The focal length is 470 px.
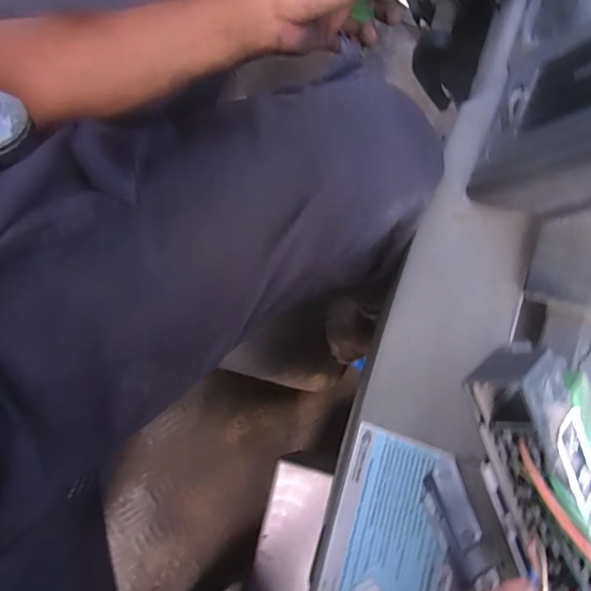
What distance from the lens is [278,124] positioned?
29.6 centimetres

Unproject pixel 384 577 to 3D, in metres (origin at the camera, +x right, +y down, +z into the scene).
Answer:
(0.050, 0.152, 0.266)

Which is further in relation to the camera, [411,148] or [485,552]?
[411,148]

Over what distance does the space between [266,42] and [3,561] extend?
0.448m

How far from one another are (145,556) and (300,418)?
0.932 feet

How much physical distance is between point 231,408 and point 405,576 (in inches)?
17.70

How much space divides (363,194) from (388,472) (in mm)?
170

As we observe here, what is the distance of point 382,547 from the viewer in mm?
272

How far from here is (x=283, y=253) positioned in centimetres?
31.2

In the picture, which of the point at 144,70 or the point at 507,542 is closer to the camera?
the point at 507,542

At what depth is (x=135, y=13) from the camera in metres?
0.355

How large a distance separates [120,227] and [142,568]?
484mm

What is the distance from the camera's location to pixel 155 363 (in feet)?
1.233

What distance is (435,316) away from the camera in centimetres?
29.0

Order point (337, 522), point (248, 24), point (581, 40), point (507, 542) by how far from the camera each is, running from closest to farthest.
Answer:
point (507, 542)
point (581, 40)
point (337, 522)
point (248, 24)

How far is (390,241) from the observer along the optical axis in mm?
321

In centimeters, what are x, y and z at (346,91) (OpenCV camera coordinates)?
(3.3, -12.9, 28.6)

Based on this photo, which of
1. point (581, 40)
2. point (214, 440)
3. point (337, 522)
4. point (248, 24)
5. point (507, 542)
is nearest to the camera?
point (507, 542)

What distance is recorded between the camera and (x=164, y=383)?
1.322 feet

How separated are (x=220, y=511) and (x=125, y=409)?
371 millimetres

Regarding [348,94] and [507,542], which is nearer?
[507,542]

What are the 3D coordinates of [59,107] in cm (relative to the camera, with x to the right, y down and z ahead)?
(-17.9, -14.6, 38.0)

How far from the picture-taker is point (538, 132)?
24.0 centimetres
